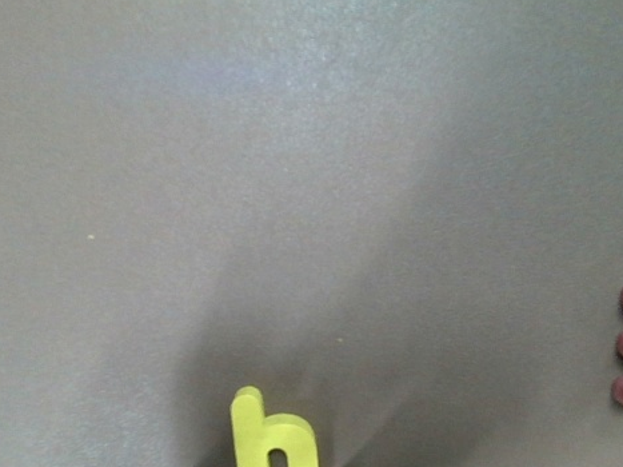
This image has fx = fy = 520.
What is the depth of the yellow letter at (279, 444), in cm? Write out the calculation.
Real size: about 2.3 cm
Edge pixels: (234, 450), (315, 441)
Apparent size = sqrt((315 - 234)^2 + (450 - 441)^2) = 81 px
Depth = focal length * real size / apparent size = 520 * 2.3 / 81 = 14.8 cm
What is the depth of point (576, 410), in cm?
15.3
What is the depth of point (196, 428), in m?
0.155
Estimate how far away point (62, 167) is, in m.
0.146
